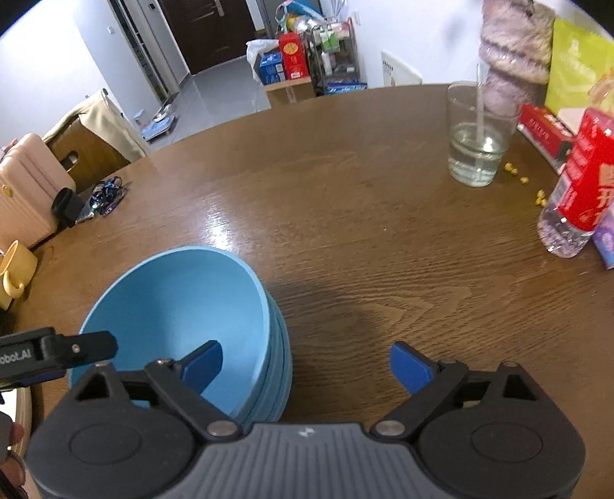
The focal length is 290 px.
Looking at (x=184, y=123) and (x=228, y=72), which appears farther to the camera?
(x=228, y=72)

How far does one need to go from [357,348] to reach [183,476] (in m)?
0.197

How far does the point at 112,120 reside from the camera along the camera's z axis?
0.544 meters

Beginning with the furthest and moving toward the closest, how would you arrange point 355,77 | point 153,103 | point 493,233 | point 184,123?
1. point 153,103
2. point 184,123
3. point 355,77
4. point 493,233

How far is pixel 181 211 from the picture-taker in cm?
36.9

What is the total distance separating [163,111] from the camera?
101.46 inches

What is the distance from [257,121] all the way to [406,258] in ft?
1.238

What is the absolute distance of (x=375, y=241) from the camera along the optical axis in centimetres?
27.3

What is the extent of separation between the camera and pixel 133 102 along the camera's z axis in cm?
229.6

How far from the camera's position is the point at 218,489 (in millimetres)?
32

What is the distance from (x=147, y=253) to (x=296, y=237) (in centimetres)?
20.5

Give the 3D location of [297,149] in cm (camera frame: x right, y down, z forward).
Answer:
(-1.3, -14.3, 39.1)

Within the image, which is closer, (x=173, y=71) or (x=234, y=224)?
(x=234, y=224)

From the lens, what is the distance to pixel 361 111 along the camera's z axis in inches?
16.99

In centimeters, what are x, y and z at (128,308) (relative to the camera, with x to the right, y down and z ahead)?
(-12.0, 3.7, 16.2)

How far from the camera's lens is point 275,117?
472mm

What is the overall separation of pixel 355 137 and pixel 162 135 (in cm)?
273.5

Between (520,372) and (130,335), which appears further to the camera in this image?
(130,335)

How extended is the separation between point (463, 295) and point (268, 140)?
353 millimetres

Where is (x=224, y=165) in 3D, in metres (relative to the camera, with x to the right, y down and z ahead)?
(-0.124, -0.129, 0.409)

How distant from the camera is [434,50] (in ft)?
2.175

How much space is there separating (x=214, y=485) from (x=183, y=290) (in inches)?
6.27

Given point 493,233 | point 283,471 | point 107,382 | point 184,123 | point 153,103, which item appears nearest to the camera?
point 283,471
